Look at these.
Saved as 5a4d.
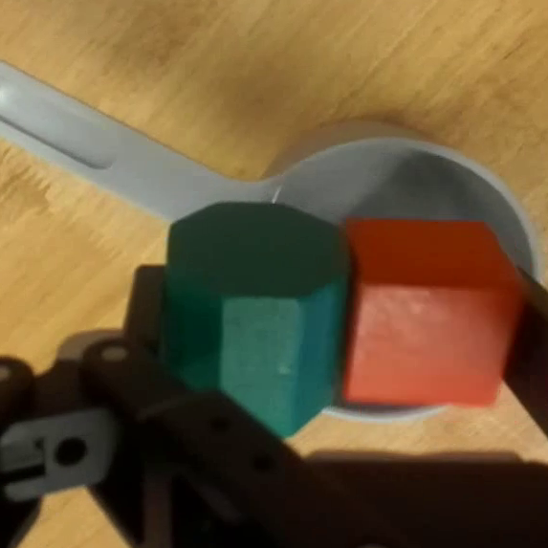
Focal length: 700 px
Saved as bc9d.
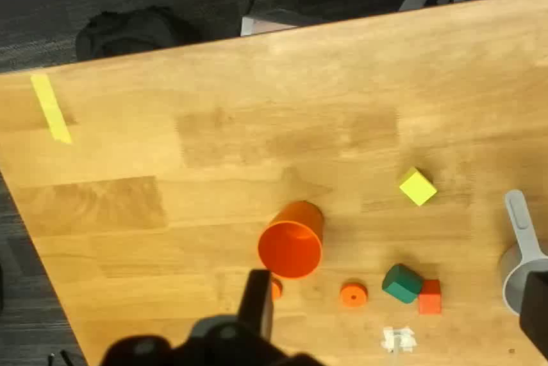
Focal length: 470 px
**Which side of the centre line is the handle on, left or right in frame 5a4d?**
left

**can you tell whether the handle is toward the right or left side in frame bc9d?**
right

